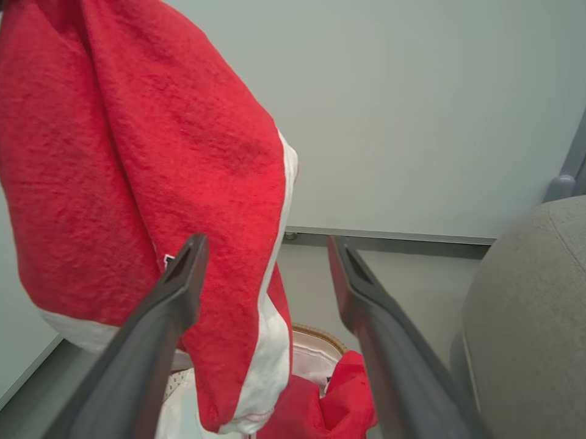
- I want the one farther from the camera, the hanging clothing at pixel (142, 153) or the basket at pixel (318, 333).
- the basket
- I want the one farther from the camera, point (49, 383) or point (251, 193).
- point (49, 383)
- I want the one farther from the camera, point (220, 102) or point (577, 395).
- point (577, 395)
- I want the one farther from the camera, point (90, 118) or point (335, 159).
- point (335, 159)
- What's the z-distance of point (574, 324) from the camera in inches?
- 10.4 in
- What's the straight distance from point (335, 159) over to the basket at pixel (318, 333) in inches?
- 14.5 in
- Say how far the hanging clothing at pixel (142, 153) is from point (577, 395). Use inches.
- 13.5 in
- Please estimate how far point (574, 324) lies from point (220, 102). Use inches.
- 13.0 in
